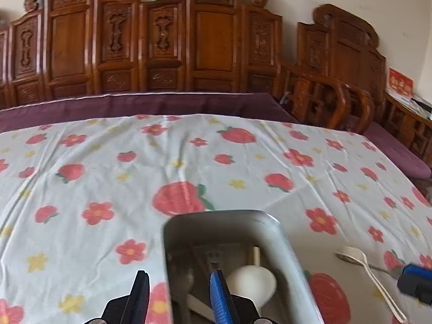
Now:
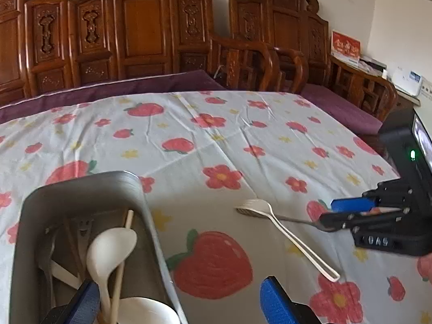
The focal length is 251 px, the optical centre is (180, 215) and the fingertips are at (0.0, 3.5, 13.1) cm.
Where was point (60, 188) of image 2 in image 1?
[197, 217]
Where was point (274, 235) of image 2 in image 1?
[365, 281]
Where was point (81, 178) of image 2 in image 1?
[220, 211]
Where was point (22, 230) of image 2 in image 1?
[162, 257]
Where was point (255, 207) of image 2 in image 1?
[353, 255]
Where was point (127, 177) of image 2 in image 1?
[264, 217]
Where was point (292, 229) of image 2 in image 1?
[377, 276]
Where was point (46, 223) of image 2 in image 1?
[169, 248]
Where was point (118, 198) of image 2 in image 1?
[246, 234]
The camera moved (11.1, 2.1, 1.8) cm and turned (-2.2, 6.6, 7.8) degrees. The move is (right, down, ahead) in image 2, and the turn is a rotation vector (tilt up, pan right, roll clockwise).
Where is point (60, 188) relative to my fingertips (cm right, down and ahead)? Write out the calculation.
Match in image 1: (197, 217)
Lens distortion: too large to triangulate
Estimated depth ~ 23.5 cm
Right of the camera ~ -12.4 cm
Down from the camera ~ -2.8 cm
Offset = (right, down, depth) - fingertips = (-12.4, -2.8, 23.5) - (0.0, 3.5, 13.1) = (-12.4, -6.3, 10.4) cm
Between the fingers? no
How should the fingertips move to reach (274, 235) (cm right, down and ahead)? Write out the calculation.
Match in image 1: (365, 281)
Lens distortion: too large to triangulate
Estimated depth ~ 26.3 cm
Right of the camera ~ 10.4 cm
Down from the camera ~ 2.2 cm
Offset = (right, down, depth) - fingertips = (10.4, 2.2, 26.3) - (0.0, 3.5, 13.1) = (10.4, -1.3, 13.2) cm
Between the fingers? no
